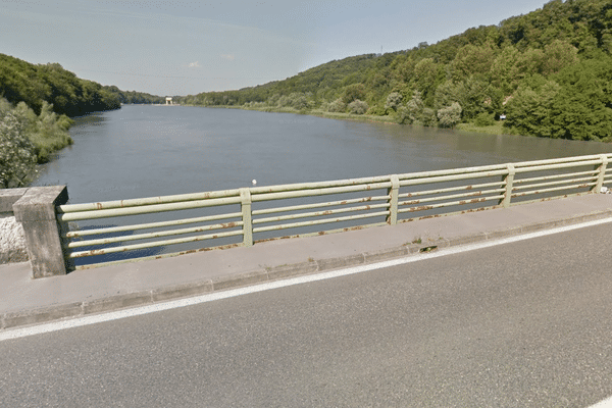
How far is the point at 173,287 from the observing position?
15.5 ft

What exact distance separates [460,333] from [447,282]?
1.23 m

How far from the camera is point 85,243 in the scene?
495 cm

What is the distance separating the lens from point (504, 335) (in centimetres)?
402

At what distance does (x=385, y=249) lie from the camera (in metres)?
5.96

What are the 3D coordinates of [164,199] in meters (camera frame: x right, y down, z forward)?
(-2.09, -0.07, 5.62)

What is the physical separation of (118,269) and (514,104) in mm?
67608

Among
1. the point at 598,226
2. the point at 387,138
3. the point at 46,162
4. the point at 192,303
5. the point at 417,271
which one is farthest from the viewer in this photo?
the point at 387,138

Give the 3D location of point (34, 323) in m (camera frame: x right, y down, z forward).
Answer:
(-2.98, 1.31, 4.17)

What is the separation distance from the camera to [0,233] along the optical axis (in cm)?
505

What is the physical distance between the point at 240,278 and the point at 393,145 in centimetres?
4531

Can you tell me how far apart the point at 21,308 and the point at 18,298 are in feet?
0.87

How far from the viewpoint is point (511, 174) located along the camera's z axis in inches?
323

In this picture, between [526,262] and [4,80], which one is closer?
[526,262]

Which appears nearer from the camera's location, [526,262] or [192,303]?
[192,303]

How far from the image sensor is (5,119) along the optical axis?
55.3 feet

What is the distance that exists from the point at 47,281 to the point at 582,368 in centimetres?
599

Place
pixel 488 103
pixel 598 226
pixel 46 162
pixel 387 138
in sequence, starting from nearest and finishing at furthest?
pixel 598 226 → pixel 46 162 → pixel 387 138 → pixel 488 103

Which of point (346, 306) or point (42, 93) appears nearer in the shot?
point (346, 306)

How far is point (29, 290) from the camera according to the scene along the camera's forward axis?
458 centimetres

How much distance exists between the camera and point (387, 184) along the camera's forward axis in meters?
6.95

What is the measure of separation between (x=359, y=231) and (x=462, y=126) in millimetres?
68829

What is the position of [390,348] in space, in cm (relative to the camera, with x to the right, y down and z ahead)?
(84, 144, 379)
